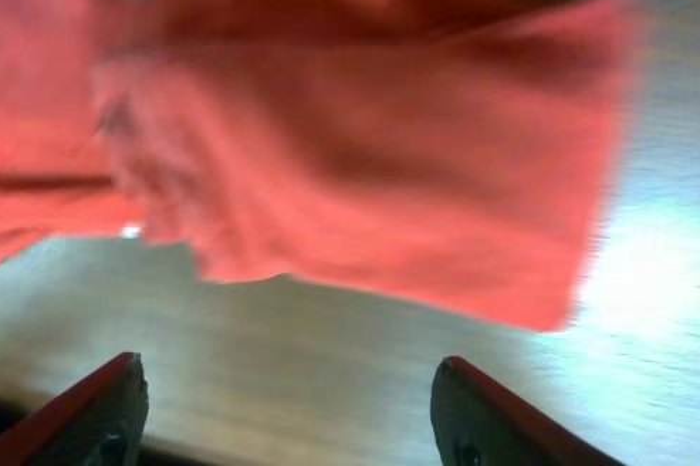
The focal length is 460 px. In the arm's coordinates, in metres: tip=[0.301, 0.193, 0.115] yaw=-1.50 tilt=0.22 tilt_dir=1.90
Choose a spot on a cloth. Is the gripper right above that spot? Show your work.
Cloth: at (351, 117)
Where the gripper would land: (343, 182)
Gap right in the image ≈ 0.002 m
Gap up in the image ≈ 0.024 m
Image right, in the arm's axes = (cos(yaw), sin(yaw)) = (cos(-1.50), sin(-1.50)) = (0.071, -0.997)
Image up, in the arm's axes = (-sin(yaw), cos(yaw)) = (0.997, 0.071)
Move = gap right * image right + gap up * image up = 0.002 * (0.071, -0.997) + 0.024 * (0.997, 0.071) = (0.024, 0.000) m
Goal = tip + move = (0.301, 0.193) + (0.024, 0.000) = (0.325, 0.193) m
Length of the move = sqrt(0.024^2 + 0.000^2) = 0.024 m
Lined up (within 0.02 m)? 0.024 >= 0.02, so no
